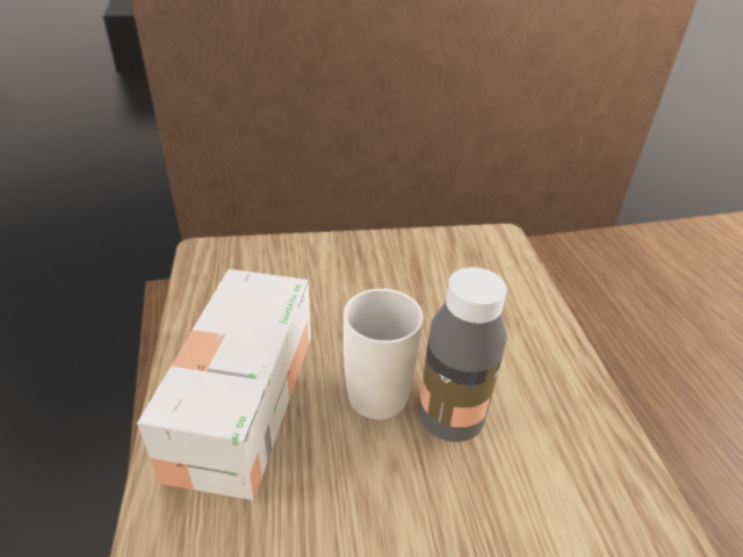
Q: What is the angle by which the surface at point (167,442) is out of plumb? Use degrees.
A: 0
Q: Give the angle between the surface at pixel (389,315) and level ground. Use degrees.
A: 89
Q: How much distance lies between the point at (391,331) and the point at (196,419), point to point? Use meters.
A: 0.133
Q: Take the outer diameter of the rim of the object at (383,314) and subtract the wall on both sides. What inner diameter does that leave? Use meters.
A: 0.043
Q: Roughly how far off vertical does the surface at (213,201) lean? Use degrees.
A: 0
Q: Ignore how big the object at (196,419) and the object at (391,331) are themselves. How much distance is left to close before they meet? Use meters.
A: 0.033
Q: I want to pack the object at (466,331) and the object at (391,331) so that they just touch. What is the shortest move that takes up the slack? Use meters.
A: 0.005
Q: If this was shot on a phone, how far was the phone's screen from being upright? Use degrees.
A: 39
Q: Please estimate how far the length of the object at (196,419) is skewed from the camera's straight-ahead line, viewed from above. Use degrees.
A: 8
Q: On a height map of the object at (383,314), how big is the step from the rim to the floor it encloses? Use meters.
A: 0.068
